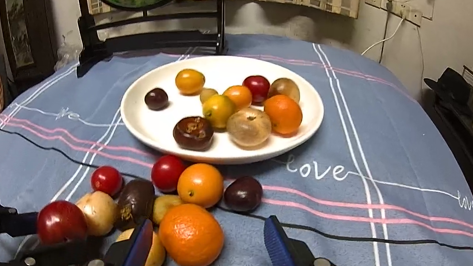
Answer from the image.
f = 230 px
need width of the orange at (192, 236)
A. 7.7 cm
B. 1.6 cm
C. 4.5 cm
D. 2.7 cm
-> C
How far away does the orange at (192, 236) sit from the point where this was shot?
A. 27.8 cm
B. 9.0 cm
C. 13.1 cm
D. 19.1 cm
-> C
